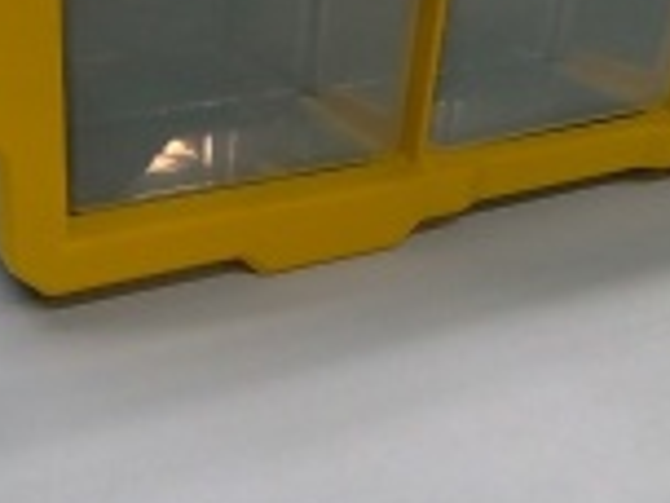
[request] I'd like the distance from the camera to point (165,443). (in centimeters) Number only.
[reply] 22.1
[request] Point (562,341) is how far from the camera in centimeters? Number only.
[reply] 28.1
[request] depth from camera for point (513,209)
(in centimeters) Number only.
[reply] 35.4
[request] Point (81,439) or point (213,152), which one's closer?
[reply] point (81,439)
